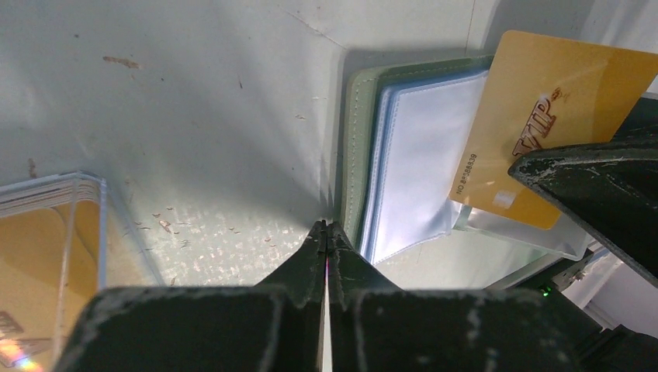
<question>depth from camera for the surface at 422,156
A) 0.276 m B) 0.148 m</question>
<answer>B) 0.148 m</answer>
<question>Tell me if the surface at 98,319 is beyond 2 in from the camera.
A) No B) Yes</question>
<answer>A) No</answer>
